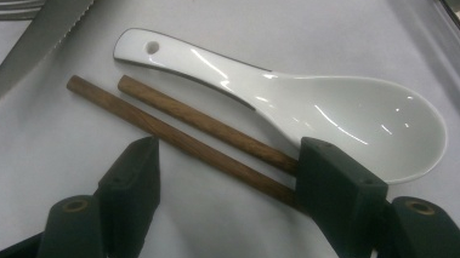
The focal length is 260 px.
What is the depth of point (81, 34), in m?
0.123
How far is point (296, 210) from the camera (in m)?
0.111
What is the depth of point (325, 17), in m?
0.128
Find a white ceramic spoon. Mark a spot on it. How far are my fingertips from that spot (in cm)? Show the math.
Where the fingertips would meet: pixel (225, 152), depth: about 11.2 cm
White ceramic spoon: pixel (287, 95), depth: about 10.8 cm
Forward = object depth - fingertip depth = 10.8 - 11.2 = -0.4 cm
Right of the fingertips: about 2.5 cm
Down from the fingertips: about -2.4 cm
Straight-line distance = sqrt(forward^2 + right^2 + down^2) = sqrt((-0.4)^2 + 2.5^2 + (-2.4)^2) = 3.5 cm
